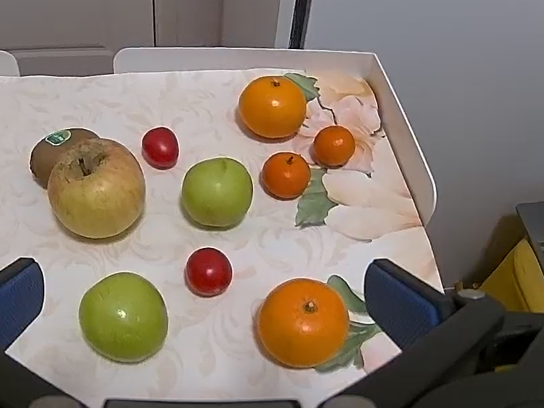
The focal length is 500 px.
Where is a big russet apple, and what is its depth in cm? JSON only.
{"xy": [97, 187], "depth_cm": 33.4}
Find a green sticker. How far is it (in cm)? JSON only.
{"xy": [57, 138], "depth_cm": 39.7}
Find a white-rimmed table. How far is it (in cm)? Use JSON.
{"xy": [409, 142], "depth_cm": 41.0}
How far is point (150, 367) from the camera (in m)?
0.30
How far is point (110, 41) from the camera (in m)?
1.49
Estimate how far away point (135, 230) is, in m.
0.38
